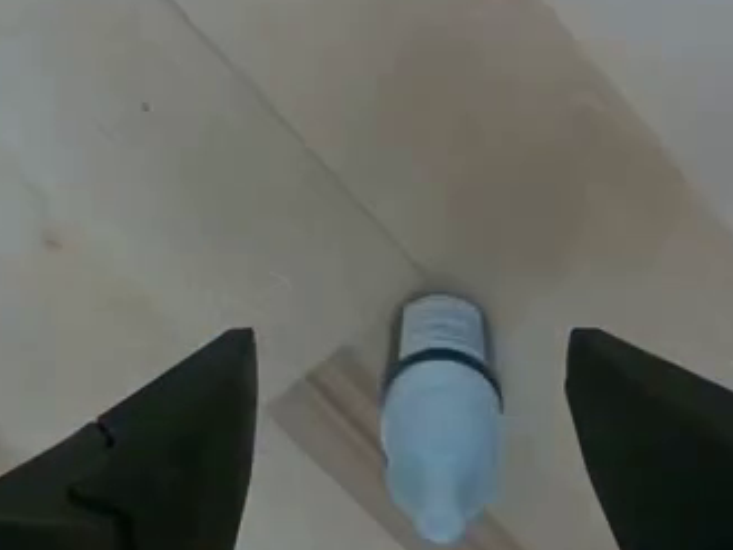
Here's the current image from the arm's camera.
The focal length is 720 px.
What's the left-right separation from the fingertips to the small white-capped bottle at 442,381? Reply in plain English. Roughly 0.4 centimeters to the right for the small white-capped bottle at 442,381.
